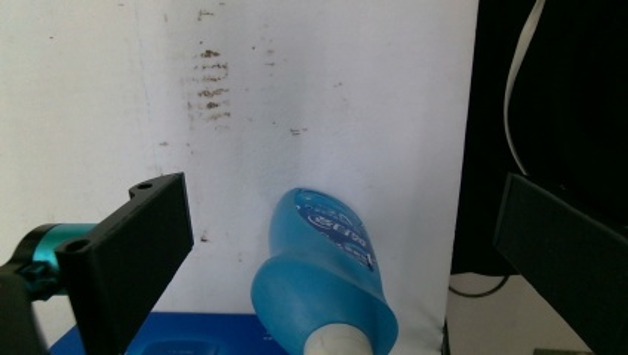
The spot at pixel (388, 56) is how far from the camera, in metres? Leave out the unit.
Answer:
0.289
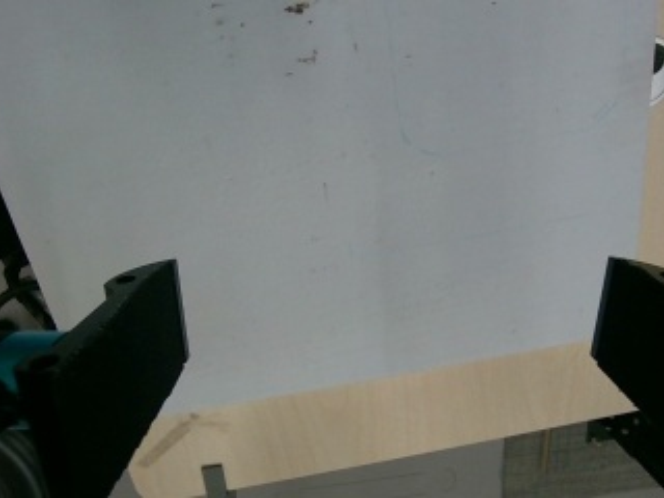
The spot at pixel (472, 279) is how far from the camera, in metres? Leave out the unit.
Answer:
0.391
